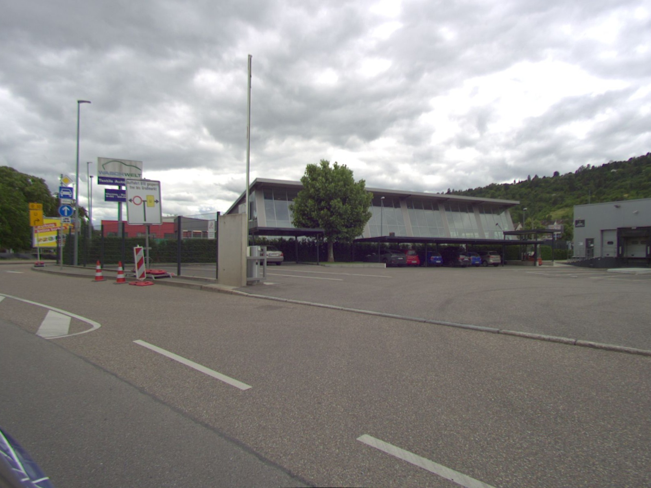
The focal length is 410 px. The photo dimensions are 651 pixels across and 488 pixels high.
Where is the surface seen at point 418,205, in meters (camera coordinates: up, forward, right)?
(5.81, 62.07, 14.36)

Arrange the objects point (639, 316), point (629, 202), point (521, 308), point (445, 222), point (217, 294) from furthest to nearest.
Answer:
point (445, 222) → point (629, 202) → point (217, 294) → point (521, 308) → point (639, 316)

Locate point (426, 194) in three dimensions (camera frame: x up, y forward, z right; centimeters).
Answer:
(717, 6012, 1502)

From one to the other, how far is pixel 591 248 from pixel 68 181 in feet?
168

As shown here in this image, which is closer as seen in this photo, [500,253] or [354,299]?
[354,299]

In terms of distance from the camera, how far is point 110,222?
245ft

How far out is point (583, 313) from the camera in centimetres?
745

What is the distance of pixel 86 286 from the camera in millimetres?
14386

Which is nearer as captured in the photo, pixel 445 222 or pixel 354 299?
pixel 354 299

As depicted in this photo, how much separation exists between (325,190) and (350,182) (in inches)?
104

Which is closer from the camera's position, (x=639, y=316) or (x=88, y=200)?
(x=639, y=316)

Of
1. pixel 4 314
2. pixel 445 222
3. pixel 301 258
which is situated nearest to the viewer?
pixel 4 314

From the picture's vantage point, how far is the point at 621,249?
43.4 meters

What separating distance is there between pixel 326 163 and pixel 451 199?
33.8 m

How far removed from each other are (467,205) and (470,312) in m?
63.0

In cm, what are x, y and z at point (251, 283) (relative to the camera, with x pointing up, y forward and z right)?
(-116, 1234, -223)

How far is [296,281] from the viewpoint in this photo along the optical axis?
14.5 meters

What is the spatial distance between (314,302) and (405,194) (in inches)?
2015

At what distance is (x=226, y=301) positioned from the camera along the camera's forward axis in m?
10.2

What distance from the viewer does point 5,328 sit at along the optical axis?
7.59 meters

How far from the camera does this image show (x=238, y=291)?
11272 millimetres

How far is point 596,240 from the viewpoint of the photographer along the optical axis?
46.3m

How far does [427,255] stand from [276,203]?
22426mm
